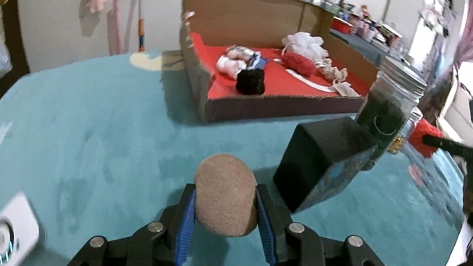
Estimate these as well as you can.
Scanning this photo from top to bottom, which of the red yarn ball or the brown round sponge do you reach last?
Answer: The brown round sponge
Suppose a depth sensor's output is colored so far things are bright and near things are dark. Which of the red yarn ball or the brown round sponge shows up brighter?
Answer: The red yarn ball
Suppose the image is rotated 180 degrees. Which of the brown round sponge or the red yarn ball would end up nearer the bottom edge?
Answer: The red yarn ball
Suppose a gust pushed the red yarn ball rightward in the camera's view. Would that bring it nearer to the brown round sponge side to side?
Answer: No
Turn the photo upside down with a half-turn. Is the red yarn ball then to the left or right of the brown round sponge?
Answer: Left
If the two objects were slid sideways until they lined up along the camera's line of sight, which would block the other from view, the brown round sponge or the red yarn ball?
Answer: The brown round sponge
